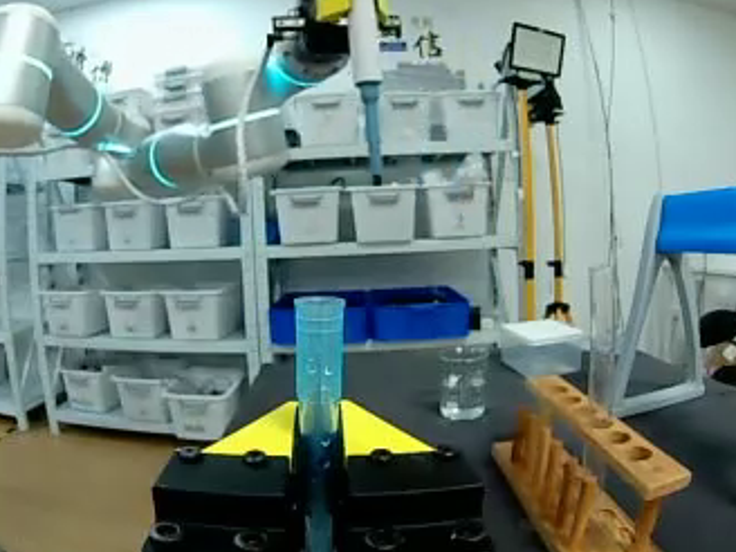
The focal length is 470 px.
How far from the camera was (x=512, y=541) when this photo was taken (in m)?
0.32

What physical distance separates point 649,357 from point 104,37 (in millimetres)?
3169

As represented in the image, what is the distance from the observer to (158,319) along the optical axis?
2.06m

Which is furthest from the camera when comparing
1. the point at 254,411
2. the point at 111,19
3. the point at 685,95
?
the point at 685,95

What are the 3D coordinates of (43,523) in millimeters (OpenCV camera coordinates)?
(-1130, 940, 1243)

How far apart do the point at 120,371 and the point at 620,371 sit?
7.534ft

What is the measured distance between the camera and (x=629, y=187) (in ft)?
8.51

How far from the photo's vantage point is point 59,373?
7.118 feet

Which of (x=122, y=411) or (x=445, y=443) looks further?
(x=122, y=411)

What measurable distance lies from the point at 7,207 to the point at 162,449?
5.277ft

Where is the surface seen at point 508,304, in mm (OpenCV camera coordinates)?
(765, 160, 2508)

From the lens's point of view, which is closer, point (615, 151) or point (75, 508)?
point (75, 508)

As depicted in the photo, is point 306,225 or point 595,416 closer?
point 595,416

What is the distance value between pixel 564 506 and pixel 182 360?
2305 millimetres

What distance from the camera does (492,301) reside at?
255.4cm

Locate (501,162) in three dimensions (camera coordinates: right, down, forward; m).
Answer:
(0.692, -0.567, 2.315)

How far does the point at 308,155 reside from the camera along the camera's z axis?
195.0cm

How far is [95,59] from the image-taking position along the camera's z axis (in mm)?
2380

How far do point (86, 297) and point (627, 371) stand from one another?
2.21 meters

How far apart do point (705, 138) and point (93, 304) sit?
3.93 metres

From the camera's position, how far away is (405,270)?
2.56 metres

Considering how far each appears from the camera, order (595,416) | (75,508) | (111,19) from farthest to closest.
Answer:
1. (111,19)
2. (75,508)
3. (595,416)

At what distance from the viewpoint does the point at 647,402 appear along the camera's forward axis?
51.5 cm
